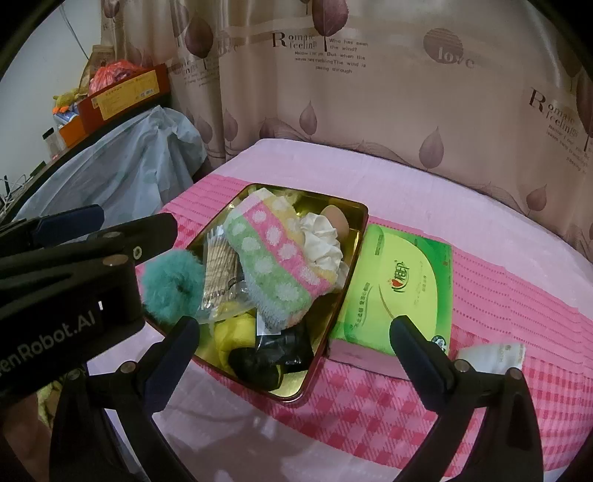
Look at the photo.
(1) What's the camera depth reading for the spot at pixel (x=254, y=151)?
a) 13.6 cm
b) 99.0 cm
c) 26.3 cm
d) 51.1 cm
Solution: d)
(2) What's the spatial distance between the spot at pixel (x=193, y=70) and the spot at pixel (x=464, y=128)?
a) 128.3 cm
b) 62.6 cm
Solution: b)
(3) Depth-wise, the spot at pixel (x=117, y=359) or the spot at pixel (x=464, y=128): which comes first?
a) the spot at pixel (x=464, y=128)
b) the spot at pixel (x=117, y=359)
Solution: b)
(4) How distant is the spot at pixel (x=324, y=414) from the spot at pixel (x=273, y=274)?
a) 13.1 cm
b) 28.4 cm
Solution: a)
